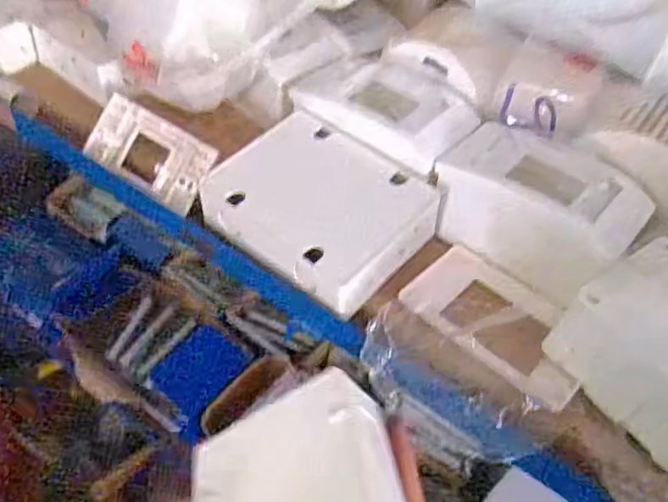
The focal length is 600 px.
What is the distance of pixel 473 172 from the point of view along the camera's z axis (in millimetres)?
418

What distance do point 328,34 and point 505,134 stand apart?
175 millimetres

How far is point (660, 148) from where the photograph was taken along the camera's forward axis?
391mm

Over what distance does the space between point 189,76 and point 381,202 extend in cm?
17.2

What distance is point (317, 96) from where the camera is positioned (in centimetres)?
46.1

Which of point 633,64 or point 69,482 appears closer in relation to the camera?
point 633,64

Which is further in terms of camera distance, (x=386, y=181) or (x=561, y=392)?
(x=386, y=181)

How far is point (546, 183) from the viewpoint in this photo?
39.8cm

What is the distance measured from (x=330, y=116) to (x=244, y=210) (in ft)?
0.324

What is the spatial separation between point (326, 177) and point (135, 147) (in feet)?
0.536

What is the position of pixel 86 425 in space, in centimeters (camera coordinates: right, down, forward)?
(-33.7, 23.7, 82.2)

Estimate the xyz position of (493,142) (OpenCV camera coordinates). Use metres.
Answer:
(0.115, -0.078, 0.434)

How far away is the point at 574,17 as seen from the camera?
1.366 ft

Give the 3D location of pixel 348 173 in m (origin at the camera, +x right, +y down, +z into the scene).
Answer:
(0.011, -0.055, 0.430)

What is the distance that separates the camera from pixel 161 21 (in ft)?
1.401

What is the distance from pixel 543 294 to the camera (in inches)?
15.28

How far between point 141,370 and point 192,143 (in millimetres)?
516

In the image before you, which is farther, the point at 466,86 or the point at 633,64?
the point at 466,86

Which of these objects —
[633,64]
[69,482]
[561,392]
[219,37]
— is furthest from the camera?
[69,482]

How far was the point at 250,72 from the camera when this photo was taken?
1.502 ft

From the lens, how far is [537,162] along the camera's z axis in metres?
0.415

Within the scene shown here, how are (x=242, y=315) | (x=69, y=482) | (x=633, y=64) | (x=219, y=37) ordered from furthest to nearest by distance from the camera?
(x=242, y=315)
(x=69, y=482)
(x=219, y=37)
(x=633, y=64)

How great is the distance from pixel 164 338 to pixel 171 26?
1.924ft
